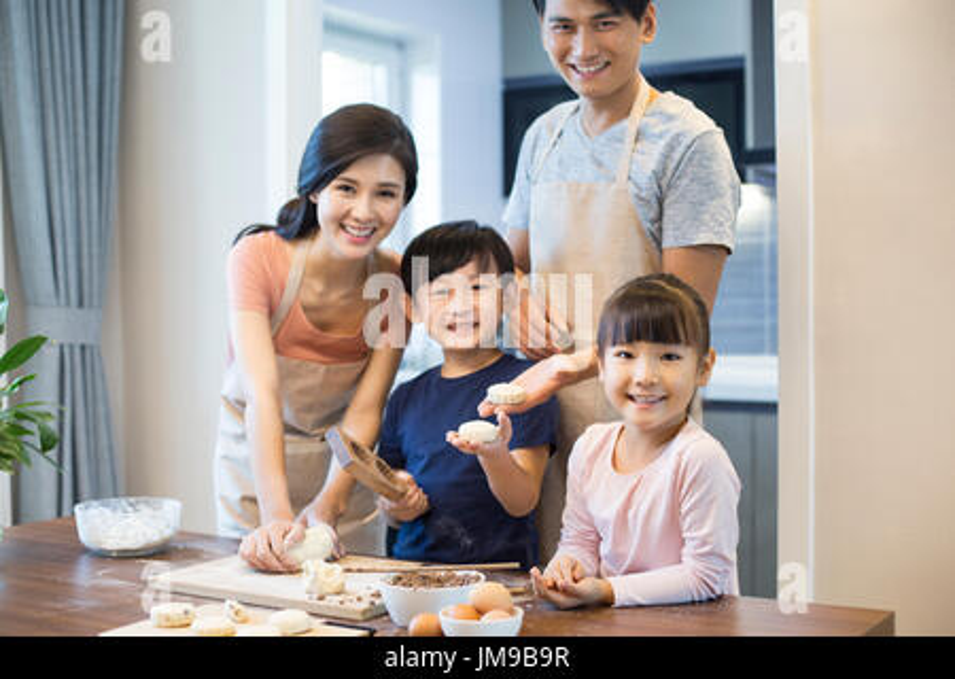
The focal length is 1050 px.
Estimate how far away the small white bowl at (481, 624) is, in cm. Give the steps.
Opposite edges: (441, 628), (523, 621)
Physical span ≈ 8.8 cm
Span in the image = √((523 − 441)² + (628 − 621)²) = 82 px
Distance = focal length × physical span / span in the image = 1050 × 8.8 / 82 = 112.7 cm
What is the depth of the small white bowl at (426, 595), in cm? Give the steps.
Opposite edges: (387, 614), (483, 574)
Physical span ≈ 12.1 cm
Span in the image = √((483 − 387)² + (614 − 574)²) = 104 px
Distance = focal length × physical span / span in the image = 1050 × 12.1 / 104 = 122.2 cm
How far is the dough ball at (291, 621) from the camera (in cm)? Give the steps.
Opposite edges: (268, 622), (314, 622)
Physical span ≈ 5.2 cm
Span in the image = 314 − 268 = 46 px
Distance = focal length × physical span / span in the image = 1050 × 5.2 / 46 = 118.7 cm
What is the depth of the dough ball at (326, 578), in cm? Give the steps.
Opposite edges: (302, 577), (345, 577)
Physical span ≈ 5.4 cm
Span in the image = 345 − 302 = 43 px
Distance = focal length × physical span / span in the image = 1050 × 5.4 / 43 = 131.9 cm
